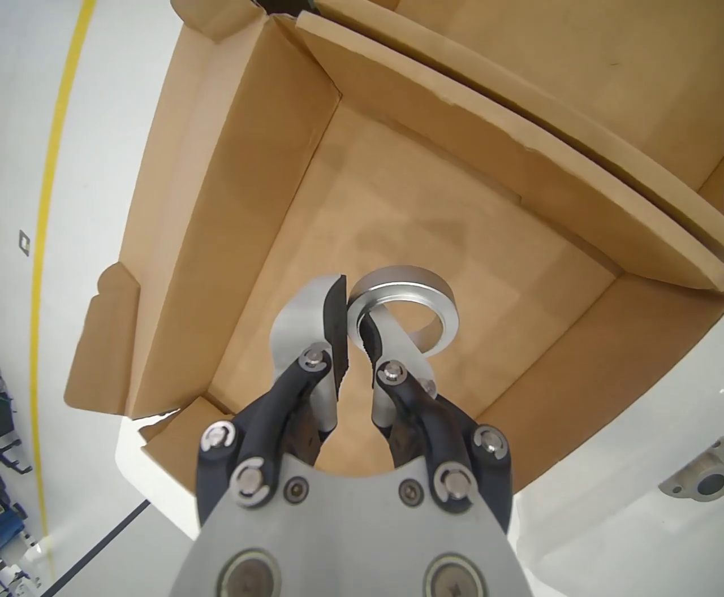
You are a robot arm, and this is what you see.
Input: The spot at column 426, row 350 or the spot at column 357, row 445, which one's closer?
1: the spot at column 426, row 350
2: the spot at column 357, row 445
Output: 1
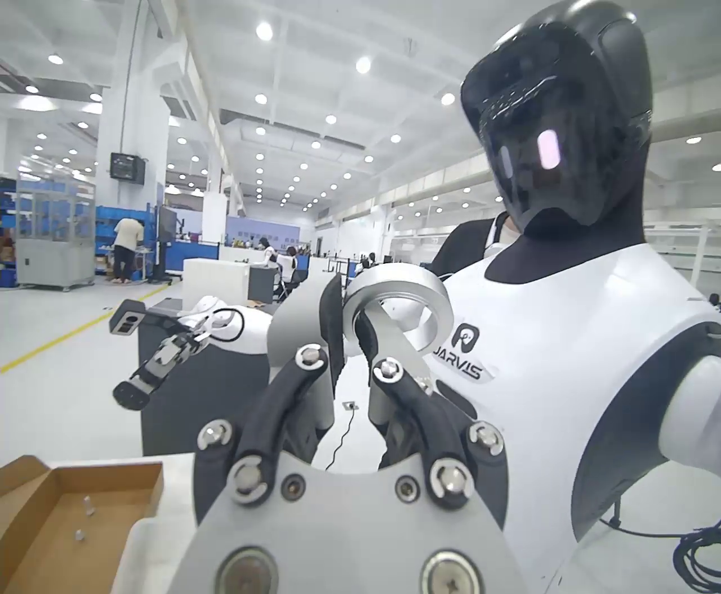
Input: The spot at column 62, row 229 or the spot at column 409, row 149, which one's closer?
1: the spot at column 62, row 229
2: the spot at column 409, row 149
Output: 1
